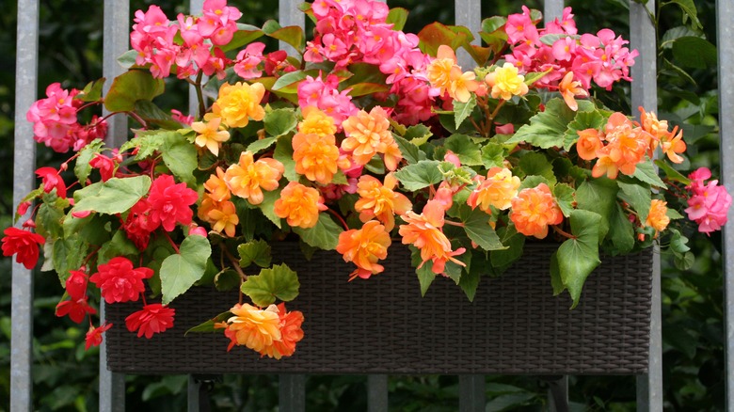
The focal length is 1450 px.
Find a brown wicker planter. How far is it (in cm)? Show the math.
Location: (419, 323)
Edges: (106, 338), (648, 315)
Apparent size = √((648 − 106)² + (338 − 315)²) = 542 px
Real size ≈ 62.1 cm
Distance from the camera = focal length × real size / apparent size = 1450 × 62.1 / 542 = 166.1 cm
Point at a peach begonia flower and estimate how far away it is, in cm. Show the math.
Location: (429, 236)
Edges: (412, 211), (445, 267)
Apparent size = √((445 − 412)² + (267 − 211)²) = 65 px
Real size ≈ 6.8 cm
Distance from the camera = focal length × real size / apparent size = 1450 × 6.8 / 65 = 151.7 cm
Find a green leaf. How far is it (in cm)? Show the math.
Location: (580, 252)
Edges: (571, 307), (587, 211)
Apparent size = √((587 − 571)² + (307 − 211)²) = 97 px
Real size ≈ 10.5 cm
Distance from the camera = focal length × real size / apparent size = 1450 × 10.5 / 97 = 157.0 cm
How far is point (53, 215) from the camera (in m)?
1.670
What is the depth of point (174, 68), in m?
1.699
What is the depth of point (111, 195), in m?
1.567
